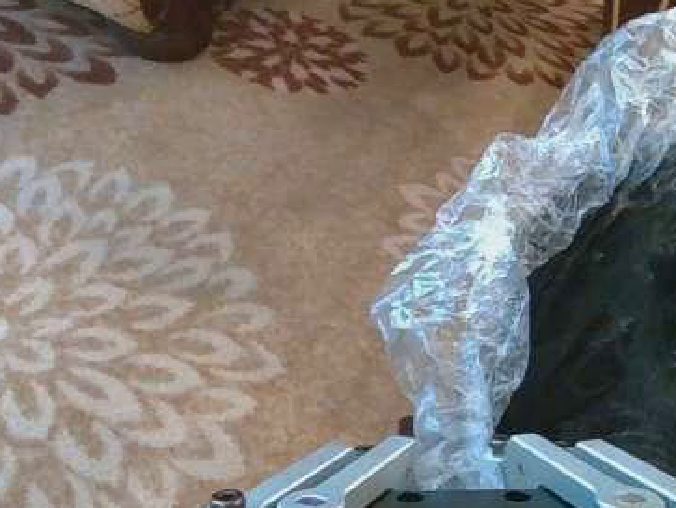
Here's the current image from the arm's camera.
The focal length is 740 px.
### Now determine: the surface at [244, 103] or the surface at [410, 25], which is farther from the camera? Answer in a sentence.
It's the surface at [410, 25].

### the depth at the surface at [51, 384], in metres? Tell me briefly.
0.589 m.

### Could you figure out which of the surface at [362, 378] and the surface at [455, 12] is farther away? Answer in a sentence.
The farther one is the surface at [455, 12].

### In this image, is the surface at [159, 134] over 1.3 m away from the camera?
No.

